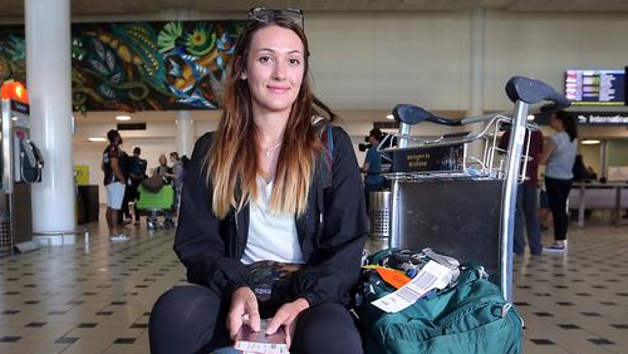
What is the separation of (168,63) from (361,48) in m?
5.03

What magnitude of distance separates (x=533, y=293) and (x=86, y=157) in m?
17.4

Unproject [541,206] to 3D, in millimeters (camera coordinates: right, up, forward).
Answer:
(3979, -521, 9803)

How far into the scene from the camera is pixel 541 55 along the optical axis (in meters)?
14.9

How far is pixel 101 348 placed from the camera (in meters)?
2.92

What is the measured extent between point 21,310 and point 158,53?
429 inches

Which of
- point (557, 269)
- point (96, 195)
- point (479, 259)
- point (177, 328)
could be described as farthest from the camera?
point (96, 195)

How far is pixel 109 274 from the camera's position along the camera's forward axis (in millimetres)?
5216

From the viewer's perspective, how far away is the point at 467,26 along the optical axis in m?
14.7

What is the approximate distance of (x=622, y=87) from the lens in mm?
14804

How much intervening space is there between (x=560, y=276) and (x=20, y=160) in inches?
245

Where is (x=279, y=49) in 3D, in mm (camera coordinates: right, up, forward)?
(-94, 343, 1475)

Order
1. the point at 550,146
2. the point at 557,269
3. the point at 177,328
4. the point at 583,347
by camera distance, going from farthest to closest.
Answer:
the point at 550,146 → the point at 557,269 → the point at 583,347 → the point at 177,328

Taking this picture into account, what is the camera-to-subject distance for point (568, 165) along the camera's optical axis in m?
7.12

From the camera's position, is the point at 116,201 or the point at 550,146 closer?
the point at 550,146

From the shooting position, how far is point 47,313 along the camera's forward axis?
3.67 metres

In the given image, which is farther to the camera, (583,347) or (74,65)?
(74,65)

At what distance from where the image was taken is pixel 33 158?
21.9 feet

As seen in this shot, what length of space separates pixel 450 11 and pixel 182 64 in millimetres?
7101

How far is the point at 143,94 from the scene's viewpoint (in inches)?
539

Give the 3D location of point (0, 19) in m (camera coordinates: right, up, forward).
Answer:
(-8.11, 4.08, 13.75)

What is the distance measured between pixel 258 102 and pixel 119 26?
531 inches

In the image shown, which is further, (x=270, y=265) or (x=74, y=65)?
(x=74, y=65)
